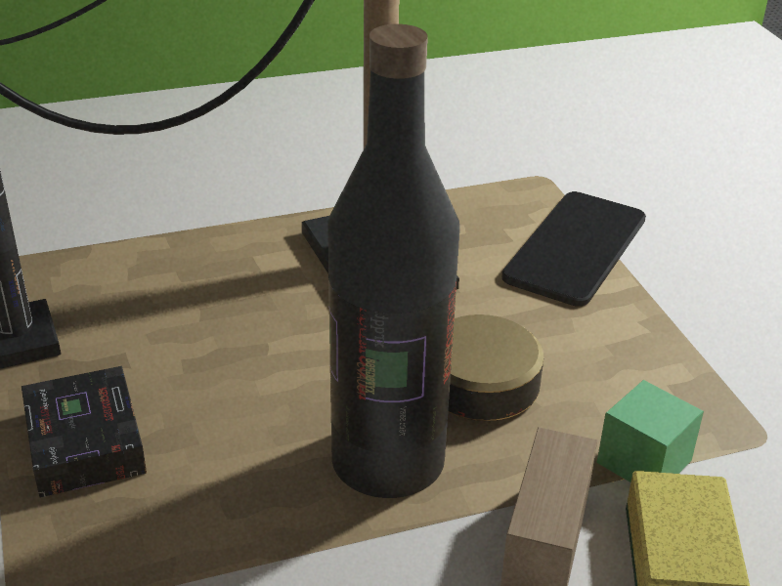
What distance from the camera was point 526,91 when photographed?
121.0 centimetres

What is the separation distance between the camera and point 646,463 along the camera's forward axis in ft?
2.389

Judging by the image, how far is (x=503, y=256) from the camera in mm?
957

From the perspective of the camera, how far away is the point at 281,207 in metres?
1.013

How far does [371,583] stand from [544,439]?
137 millimetres

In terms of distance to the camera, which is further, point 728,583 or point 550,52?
point 550,52

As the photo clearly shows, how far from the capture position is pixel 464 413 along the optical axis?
786 millimetres

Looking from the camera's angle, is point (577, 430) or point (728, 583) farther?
point (577, 430)

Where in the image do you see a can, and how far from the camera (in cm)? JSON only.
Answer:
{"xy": [493, 368], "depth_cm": 78.4}

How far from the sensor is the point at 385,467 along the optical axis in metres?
0.715

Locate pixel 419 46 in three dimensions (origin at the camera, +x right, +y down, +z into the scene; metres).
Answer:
(0.015, -0.125, 0.576)

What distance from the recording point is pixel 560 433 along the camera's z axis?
708 millimetres

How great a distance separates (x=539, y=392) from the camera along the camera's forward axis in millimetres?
809

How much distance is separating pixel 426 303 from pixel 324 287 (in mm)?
281

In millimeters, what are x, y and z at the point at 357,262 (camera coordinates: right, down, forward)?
(-19, -17, 629)

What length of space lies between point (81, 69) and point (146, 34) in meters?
0.075

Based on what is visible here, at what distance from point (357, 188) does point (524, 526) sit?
0.214 m

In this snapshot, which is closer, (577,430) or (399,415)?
(399,415)
